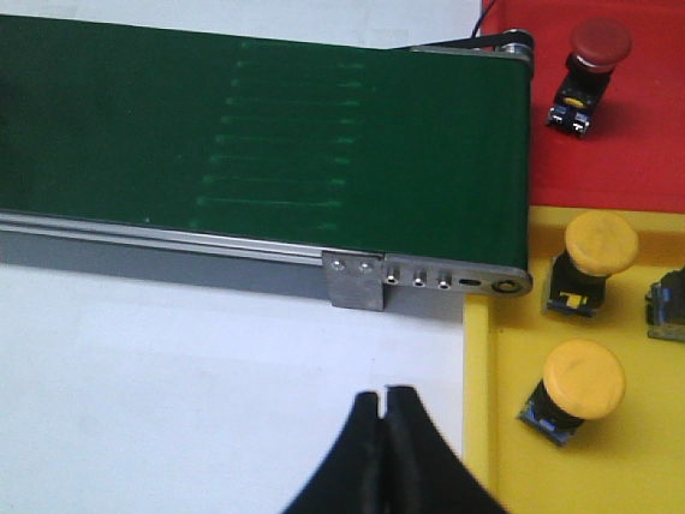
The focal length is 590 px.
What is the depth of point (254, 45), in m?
0.380
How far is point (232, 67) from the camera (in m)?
0.372
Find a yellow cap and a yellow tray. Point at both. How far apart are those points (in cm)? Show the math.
Yellow cap: pixel (583, 377), depth ≈ 27.7 cm
Yellow tray: pixel (655, 489), depth ≈ 32.6 cm
Offset in the image plane ≈ 8.9 cm
Depth offset = 32.6 − 27.7 = 4.9 cm
Distance = √(offset in the image plane² + depth offset²) = √(8.9² + 4.9²) = 10.2 cm
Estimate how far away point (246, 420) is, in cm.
34.7
